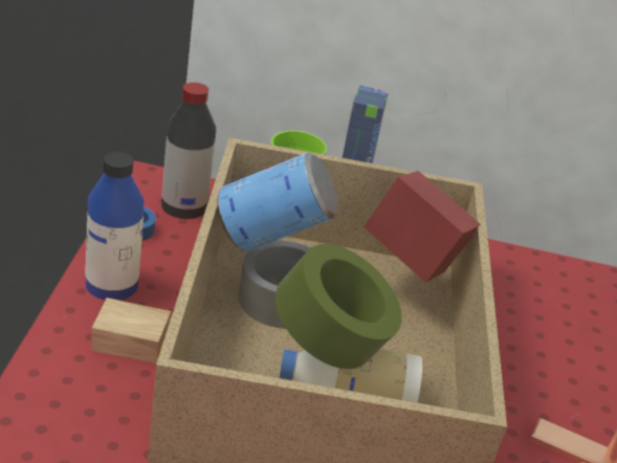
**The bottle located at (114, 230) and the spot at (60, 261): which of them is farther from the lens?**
spot at (60, 261)

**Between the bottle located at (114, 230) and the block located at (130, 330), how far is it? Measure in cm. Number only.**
10.6

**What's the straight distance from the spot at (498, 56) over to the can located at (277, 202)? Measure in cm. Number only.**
62.6

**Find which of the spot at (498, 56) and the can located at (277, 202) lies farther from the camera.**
spot at (498, 56)

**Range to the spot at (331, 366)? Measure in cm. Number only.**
97.0

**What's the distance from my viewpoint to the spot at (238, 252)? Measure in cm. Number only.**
119.5

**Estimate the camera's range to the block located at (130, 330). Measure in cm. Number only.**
101.2

